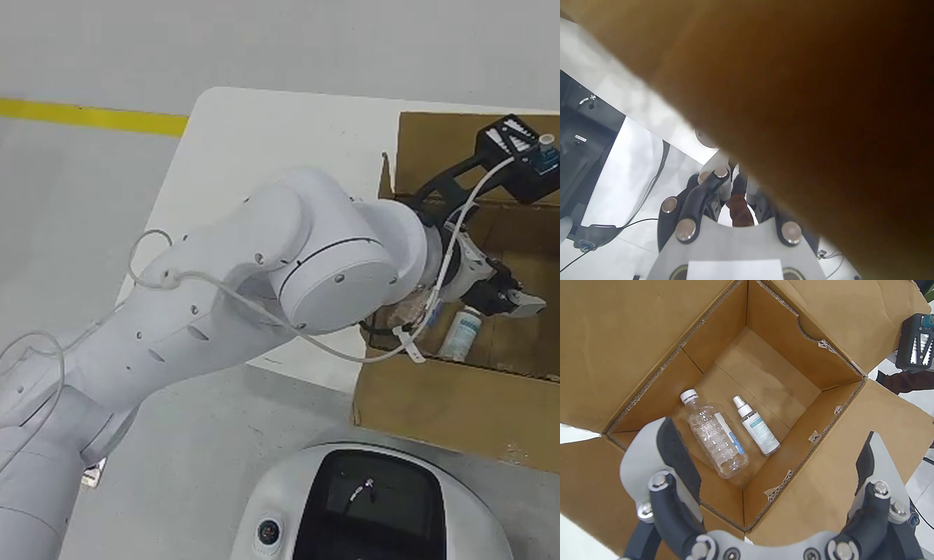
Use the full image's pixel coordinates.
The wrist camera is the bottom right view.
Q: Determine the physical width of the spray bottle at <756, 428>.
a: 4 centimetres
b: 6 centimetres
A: a
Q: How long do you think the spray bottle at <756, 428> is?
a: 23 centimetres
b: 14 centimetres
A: b
